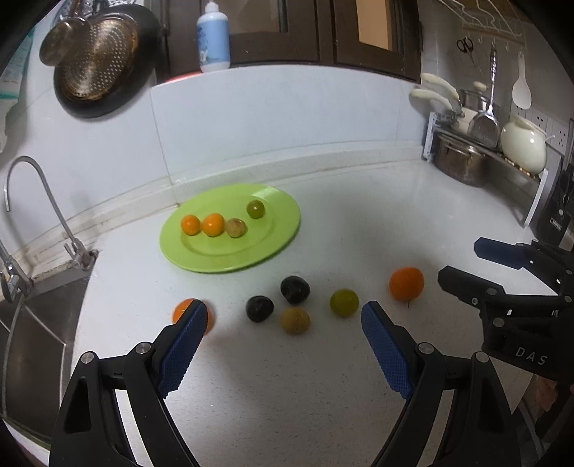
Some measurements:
- How far back from the lens is the green plate located at 222,255?
- approx. 27.8 cm
- If I'm looking through this camera, how far away is the brownish fruit located at 235,228?
- approx. 29.3 cm
- From where this photo was taken, how far away is the point at 108,204?
- approx. 34.5 cm
- I need to know: is the point at 307,89 over 90 cm from the camera? (yes/no)
- no
